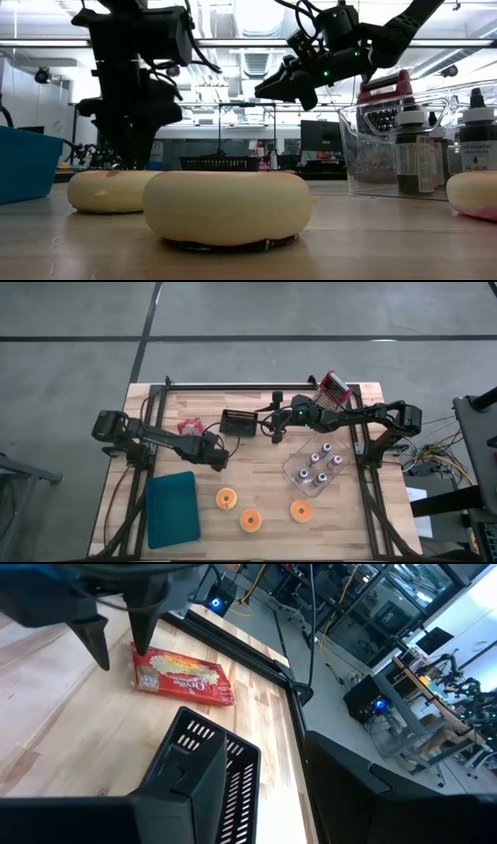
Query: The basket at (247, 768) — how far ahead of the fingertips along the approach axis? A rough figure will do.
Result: 165 mm.
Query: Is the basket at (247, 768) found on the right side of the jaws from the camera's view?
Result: No.
